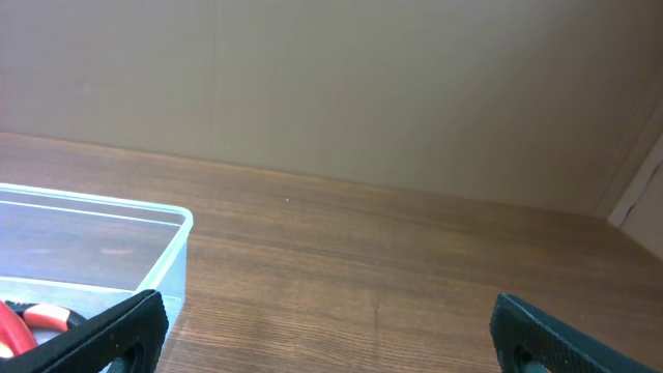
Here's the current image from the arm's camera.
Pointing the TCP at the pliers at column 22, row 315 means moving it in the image down.
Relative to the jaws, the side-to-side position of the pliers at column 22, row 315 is 25 centimetres to the left.
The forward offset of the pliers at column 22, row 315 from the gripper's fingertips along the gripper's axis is 13 centimetres.
